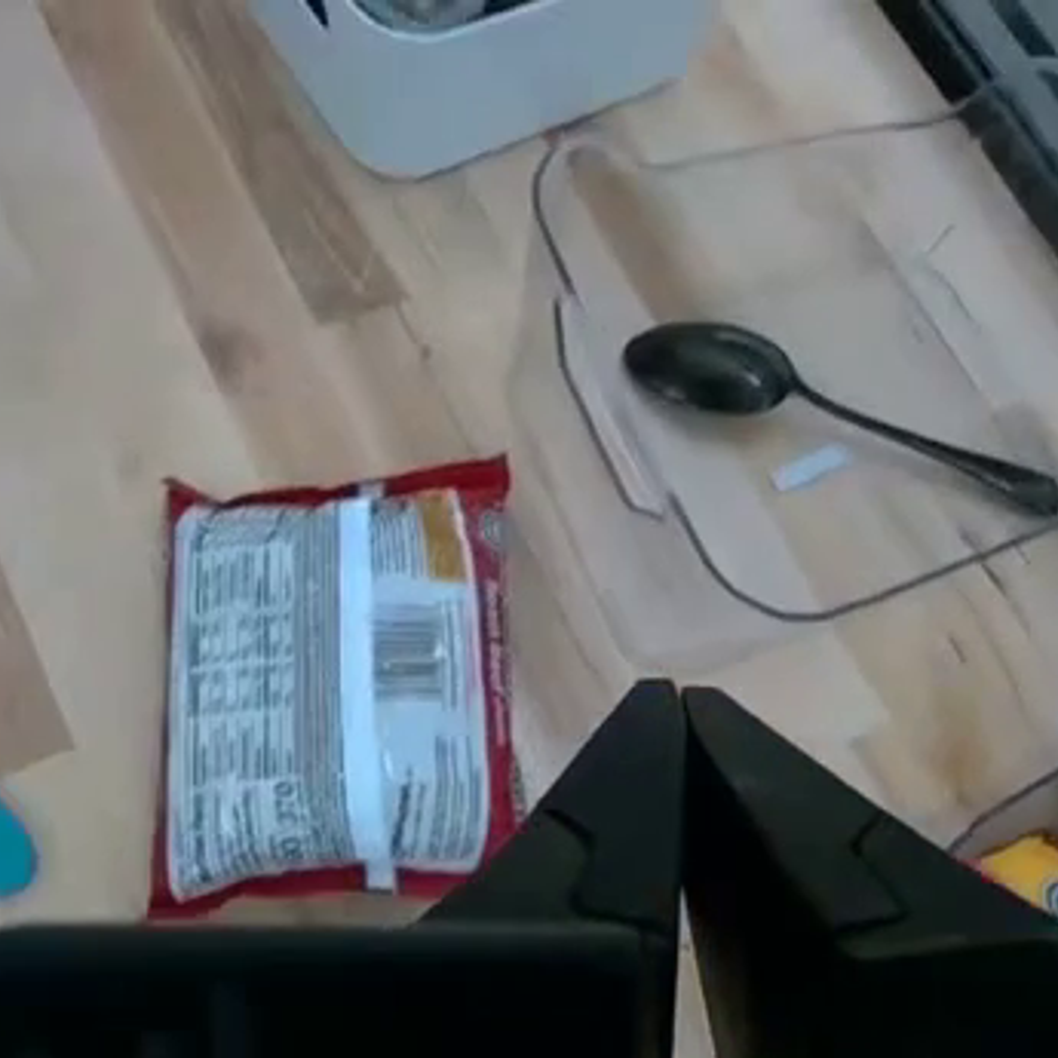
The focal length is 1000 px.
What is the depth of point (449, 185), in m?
0.428
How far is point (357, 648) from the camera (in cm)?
30.5
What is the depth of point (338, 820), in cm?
28.8
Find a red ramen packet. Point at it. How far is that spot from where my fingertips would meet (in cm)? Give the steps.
Where the fingertips would meet: pixel (687, 728), depth ≈ 10.9 cm
Red ramen packet: pixel (338, 746), depth ≈ 29.2 cm
Forward = object depth − fingertip depth = 29.2 − 10.9 = 18.3 cm
Right of the fingertips ≈ -8.4 cm
Down from the fingertips ≈ 3.7 cm
Distance = √(forward² + right² + down²) = √(18.3² + (-8.4)² + 3.7²) = 20.5 cm
